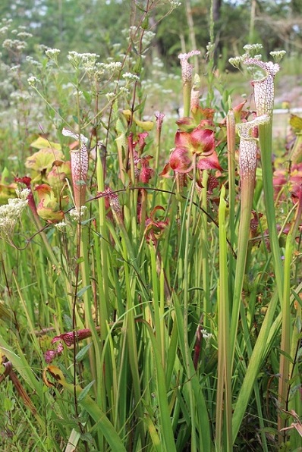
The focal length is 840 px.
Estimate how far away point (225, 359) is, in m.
1.374
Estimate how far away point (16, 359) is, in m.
1.497
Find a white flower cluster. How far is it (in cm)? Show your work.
Pixel: (83, 60)
Edges: (67, 57), (95, 62)
Apparent size = √((95 - 67)² + (62 - 57)²) = 28 px
Real size ≈ 5.4 cm
Depth = focal length × real size / apparent size = 840 × 5.4 / 28 = 162.0 cm
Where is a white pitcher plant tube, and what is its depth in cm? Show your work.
Pixel: (78, 167)
Edges: (77, 133), (80, 209)
Apparent size = √((80 - 77)² + (209 - 133)²) = 76 px
Real size ≈ 13.3 cm
Depth = focal length × real size / apparent size = 840 × 13.3 / 76 = 147.0 cm
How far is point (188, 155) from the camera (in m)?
1.456
